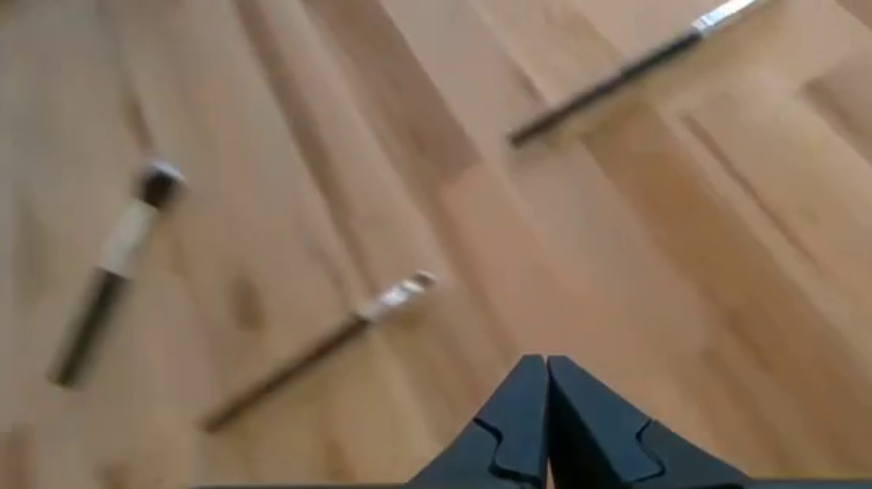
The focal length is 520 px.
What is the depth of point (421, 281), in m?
0.256
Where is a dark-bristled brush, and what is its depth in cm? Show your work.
Position in the image: (161, 180)
Edge pixels: (55, 381), (169, 166)
Size in pixels = sqrt((169 - 55)^2 + (381 - 166)^2) = 243 px
True size: about 14.4 cm
Distance = focal length * true size / size in pixels = 520 * 14.4 / 243 = 30.8 cm
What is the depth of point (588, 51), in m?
0.268
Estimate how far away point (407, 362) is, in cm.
24.7
